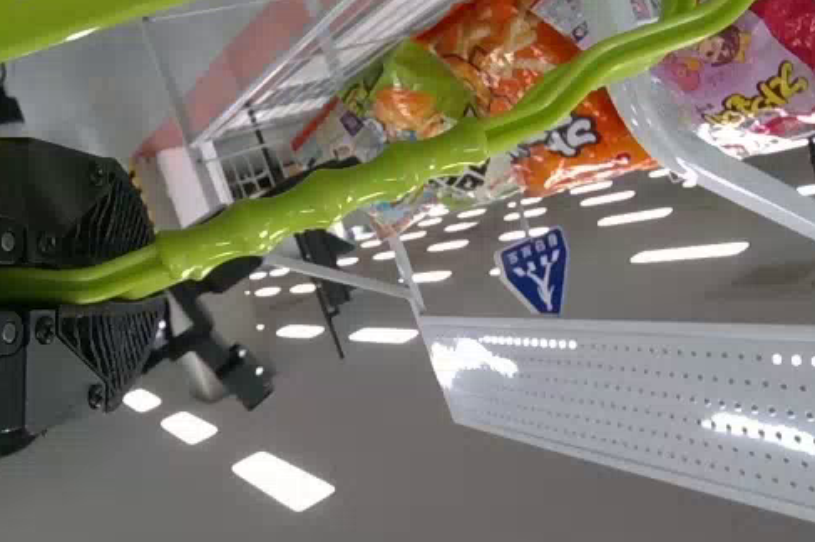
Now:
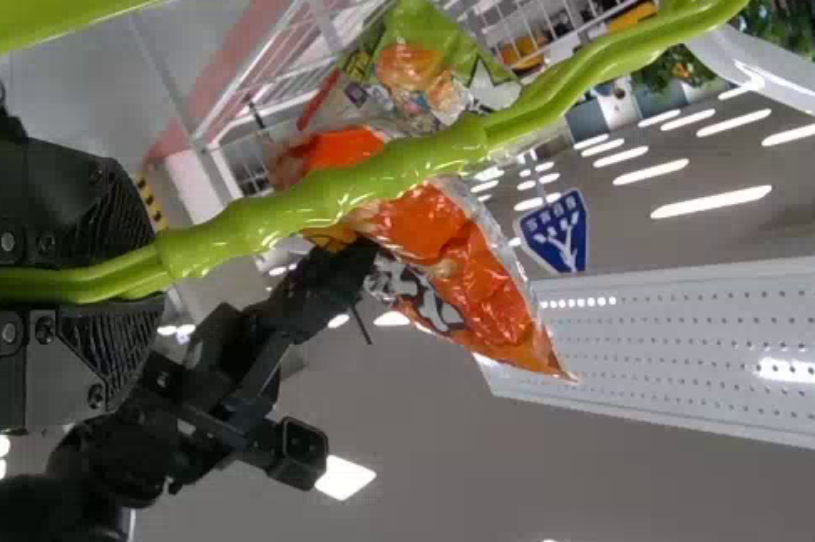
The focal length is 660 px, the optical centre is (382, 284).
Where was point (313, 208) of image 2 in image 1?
moved
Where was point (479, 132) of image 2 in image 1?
moved
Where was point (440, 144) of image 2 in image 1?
moved
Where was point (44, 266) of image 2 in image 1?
on the gripper
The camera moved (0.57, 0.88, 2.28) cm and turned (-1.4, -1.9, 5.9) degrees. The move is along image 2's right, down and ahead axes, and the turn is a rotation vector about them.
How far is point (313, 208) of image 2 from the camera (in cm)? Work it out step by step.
Match in image 1: it moved, so can't triangulate
Depth ≈ 15.4 cm
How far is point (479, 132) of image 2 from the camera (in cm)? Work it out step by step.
Match in image 1: it moved, so can't triangulate
Depth ≈ 15.8 cm
